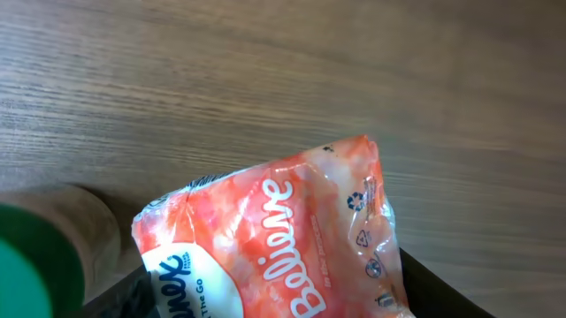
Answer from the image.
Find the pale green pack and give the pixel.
I can't answer that: there isn't a pale green pack in the photo.

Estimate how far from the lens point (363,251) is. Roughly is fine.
7 cm

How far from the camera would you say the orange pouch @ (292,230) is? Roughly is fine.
7 cm

